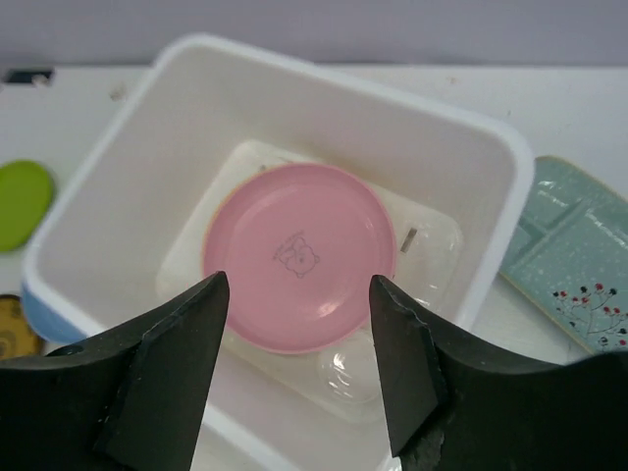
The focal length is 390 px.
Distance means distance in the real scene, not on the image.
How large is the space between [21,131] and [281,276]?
0.553 meters

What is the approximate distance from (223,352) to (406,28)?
0.426m

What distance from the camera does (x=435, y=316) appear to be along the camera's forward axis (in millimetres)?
101

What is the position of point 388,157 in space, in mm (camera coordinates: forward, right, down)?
(370, 71, -81)

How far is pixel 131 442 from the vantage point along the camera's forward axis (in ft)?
0.239

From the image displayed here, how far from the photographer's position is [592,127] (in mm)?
420

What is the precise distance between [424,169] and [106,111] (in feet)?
1.685

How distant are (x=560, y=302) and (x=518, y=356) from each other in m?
0.349

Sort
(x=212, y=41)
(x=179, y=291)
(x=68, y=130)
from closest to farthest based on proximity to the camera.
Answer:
(x=212, y=41) → (x=179, y=291) → (x=68, y=130)

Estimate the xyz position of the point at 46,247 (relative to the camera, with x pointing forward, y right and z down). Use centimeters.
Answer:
(33.1, -23.3, 0.6)

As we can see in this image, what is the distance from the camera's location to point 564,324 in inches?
13.75

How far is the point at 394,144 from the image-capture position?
34.5 cm

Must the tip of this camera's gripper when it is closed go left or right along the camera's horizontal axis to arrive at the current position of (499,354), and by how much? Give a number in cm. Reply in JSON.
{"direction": "right", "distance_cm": 4.3}

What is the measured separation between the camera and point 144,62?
24.20 inches

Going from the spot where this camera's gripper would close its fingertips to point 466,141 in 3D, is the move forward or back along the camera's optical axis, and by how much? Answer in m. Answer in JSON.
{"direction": "forward", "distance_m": 0.140}

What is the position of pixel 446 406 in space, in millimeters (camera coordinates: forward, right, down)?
(64, 22, 28)

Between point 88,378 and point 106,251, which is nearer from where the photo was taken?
point 88,378

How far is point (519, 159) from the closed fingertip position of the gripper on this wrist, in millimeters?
193

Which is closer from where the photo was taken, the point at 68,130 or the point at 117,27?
the point at 117,27

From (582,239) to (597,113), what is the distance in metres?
0.157

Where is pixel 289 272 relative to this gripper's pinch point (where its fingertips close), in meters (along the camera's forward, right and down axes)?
(0.251, -0.019, 0.016)

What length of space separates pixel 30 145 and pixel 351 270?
579mm

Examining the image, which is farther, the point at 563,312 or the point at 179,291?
the point at 179,291

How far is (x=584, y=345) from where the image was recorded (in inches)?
13.24

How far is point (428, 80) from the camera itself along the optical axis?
48.6cm

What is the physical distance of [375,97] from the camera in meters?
0.305

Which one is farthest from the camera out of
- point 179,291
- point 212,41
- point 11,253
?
point 11,253
